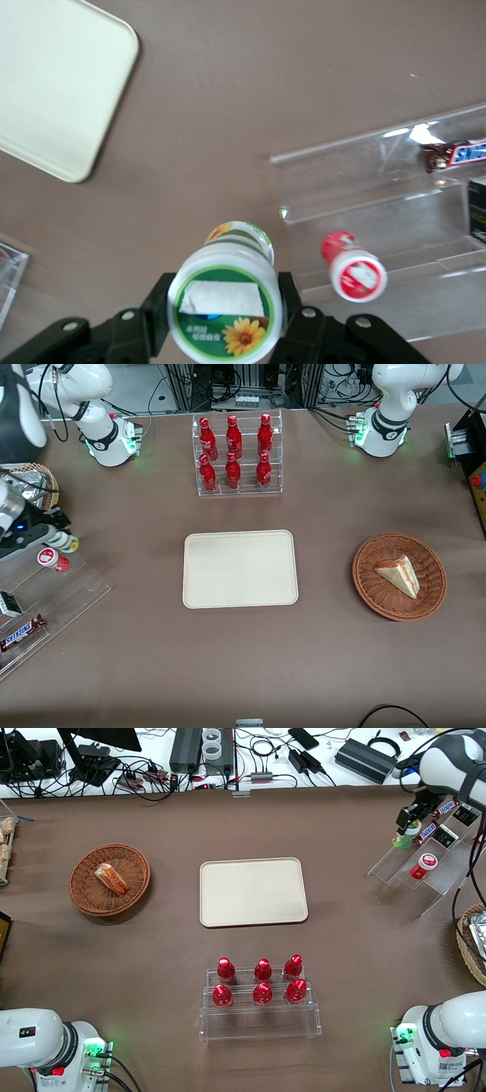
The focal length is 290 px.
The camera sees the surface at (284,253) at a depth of 48.8 centimetres.
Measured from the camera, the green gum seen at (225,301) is 13.0 centimetres away.
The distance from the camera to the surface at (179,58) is 44.0 centimetres.
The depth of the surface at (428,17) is 41.5 centimetres.
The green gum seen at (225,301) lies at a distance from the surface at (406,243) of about 43.4 centimetres.
